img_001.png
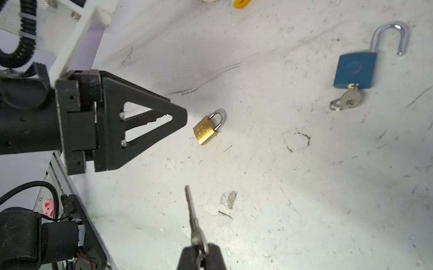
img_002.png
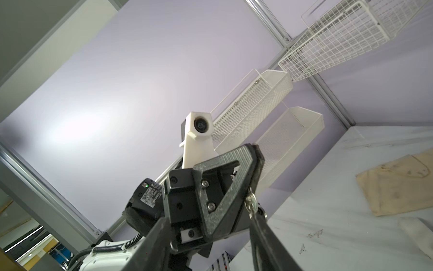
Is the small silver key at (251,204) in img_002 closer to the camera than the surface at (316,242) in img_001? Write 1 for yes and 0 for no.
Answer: 1
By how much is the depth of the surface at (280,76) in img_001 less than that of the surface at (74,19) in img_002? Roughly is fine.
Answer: 48 centimeters
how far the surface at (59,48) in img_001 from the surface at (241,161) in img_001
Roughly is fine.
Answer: around 19 centimeters
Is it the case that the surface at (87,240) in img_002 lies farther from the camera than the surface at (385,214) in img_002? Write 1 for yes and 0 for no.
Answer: 1
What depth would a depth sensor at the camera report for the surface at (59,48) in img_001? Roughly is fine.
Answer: around 16 centimeters
